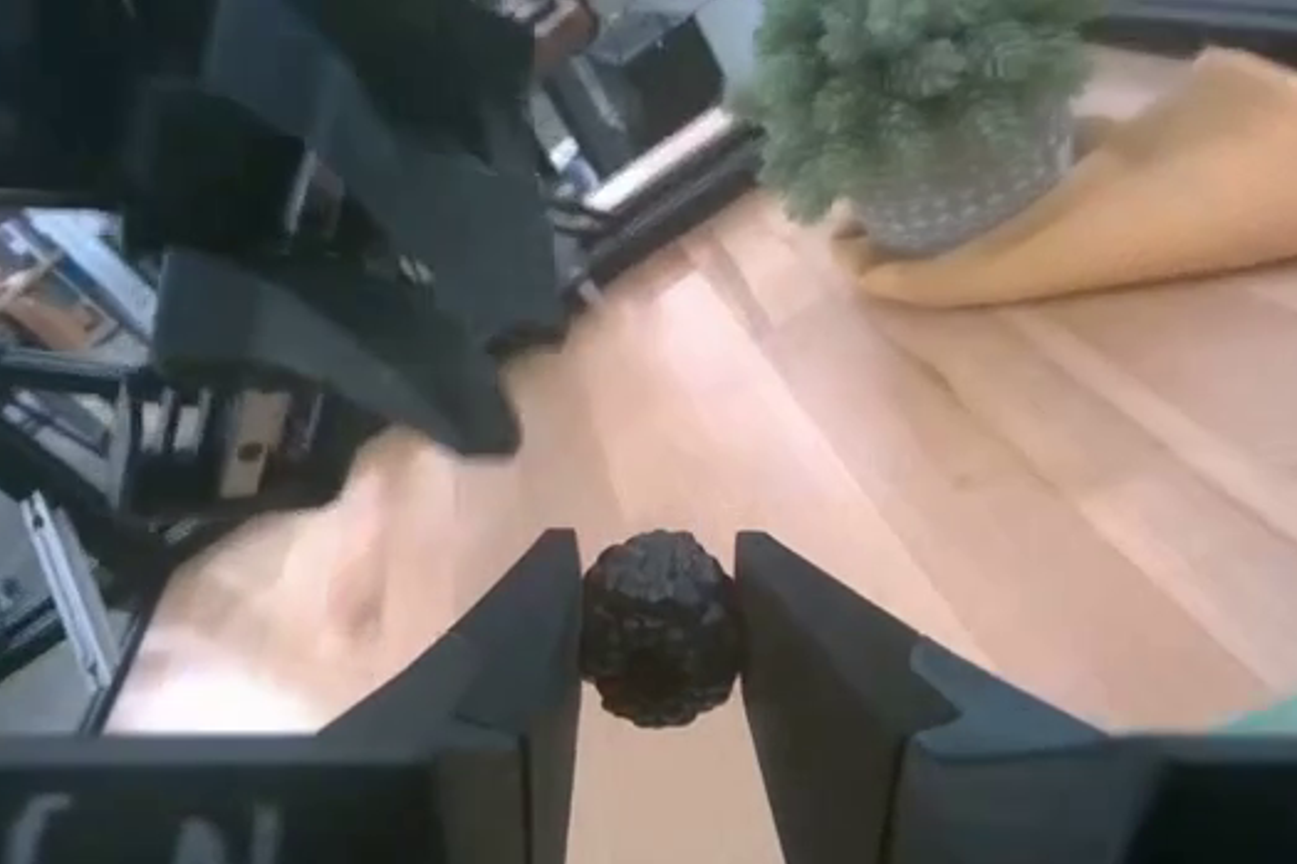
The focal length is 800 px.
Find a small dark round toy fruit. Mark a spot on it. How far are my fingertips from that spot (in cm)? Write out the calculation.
Where the fingertips would meet: at (668, 572), depth ≈ 10.9 cm
Small dark round toy fruit: at (662, 625), depth ≈ 9.8 cm
Ahead = object depth - fingertip depth = 9.8 - 10.9 = -1.1 cm
Right of the fingertips ≈ -0.2 cm
Down from the fingertips ≈ 0.5 cm
Straight-line distance = sqrt(ahead^2 + right^2 + down^2) = sqrt((-1.1)^2 + (-0.2)^2 + 0.5^2) = 1.2 cm
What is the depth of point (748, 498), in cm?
33.4
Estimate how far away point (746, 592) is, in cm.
10.0
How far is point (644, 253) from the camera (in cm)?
55.9
